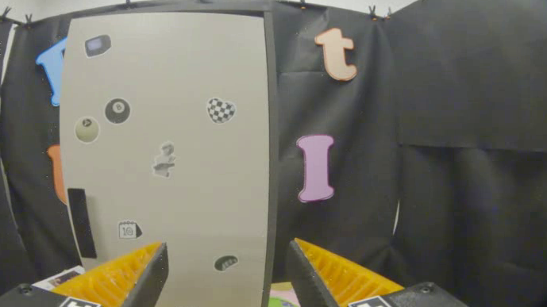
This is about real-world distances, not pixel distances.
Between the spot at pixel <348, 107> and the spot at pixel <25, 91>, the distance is 141.4 cm.
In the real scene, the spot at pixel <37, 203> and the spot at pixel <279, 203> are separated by 103.3 cm, point to point.
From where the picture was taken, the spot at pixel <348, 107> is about 101.5 cm away.
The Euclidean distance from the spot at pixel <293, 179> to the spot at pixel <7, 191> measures 127.5 cm.
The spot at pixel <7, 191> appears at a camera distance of 64.1 cm.
